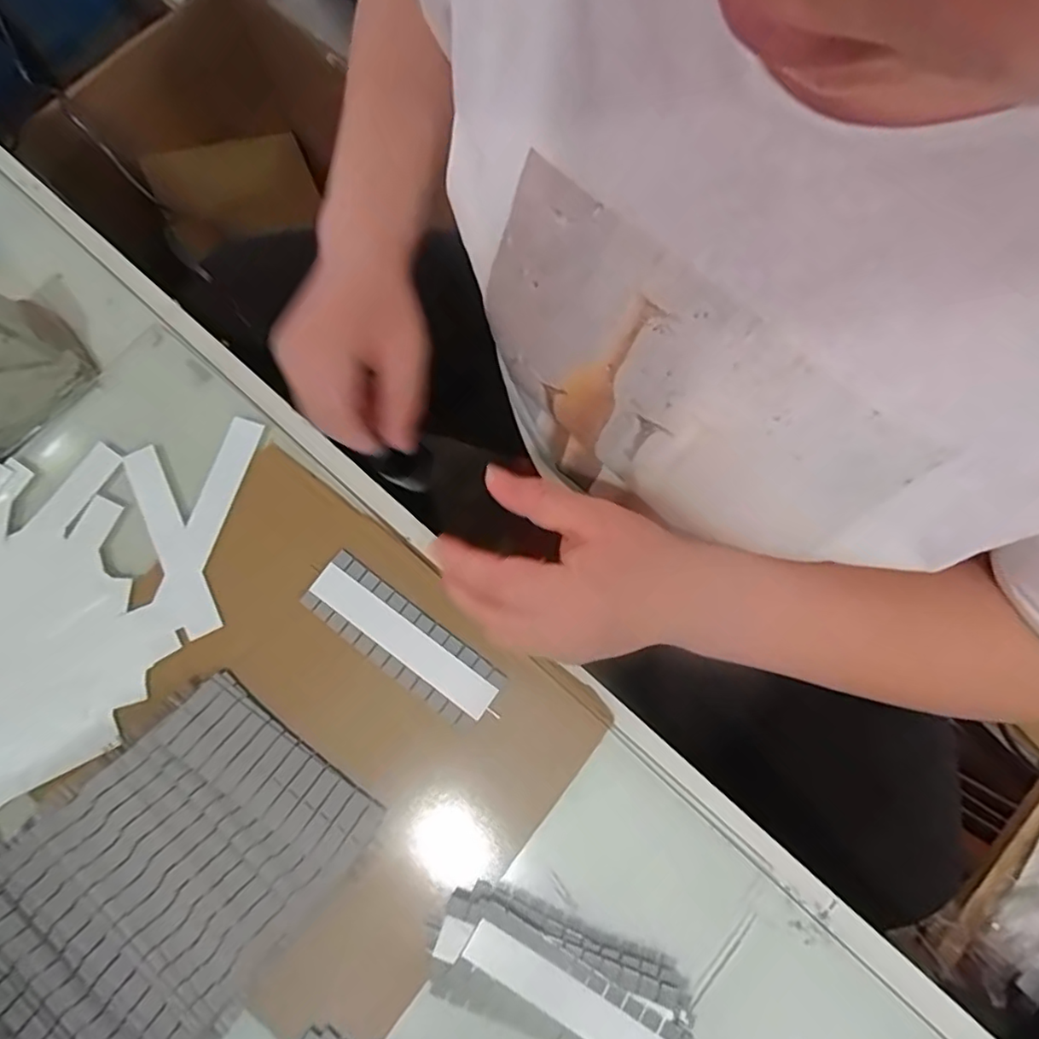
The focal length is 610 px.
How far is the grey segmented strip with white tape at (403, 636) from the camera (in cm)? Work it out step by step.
Edge pixels: (317, 575), (493, 712)
Real size ≈ 13.1 cm
Apparent size = sqrt((493 - 317)^2 + (712 - 575)^2) = 223 px
Distance = focal length * real size / apparent size = 610 * 13.1 / 223 = 35.8 cm
